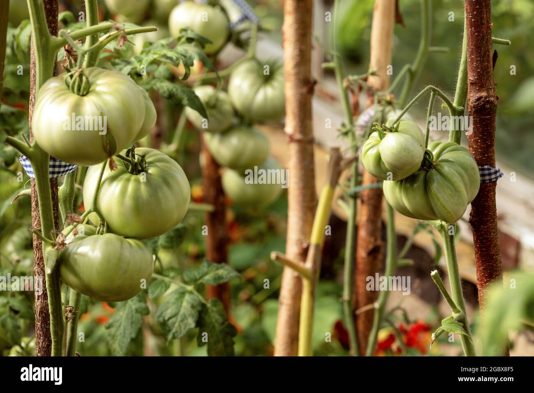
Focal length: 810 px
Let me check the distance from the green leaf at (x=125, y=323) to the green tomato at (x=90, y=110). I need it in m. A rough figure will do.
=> 0.31
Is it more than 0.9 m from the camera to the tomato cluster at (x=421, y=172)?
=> Nope
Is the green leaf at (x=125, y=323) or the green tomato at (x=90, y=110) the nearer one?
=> green tomato
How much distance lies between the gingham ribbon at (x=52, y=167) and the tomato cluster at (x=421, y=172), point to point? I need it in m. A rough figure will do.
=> 0.29
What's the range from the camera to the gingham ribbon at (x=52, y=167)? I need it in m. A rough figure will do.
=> 0.63
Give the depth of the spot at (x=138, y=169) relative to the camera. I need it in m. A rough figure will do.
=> 0.65
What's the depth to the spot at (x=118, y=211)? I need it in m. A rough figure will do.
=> 0.63
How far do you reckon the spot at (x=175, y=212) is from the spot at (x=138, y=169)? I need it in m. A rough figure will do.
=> 0.05
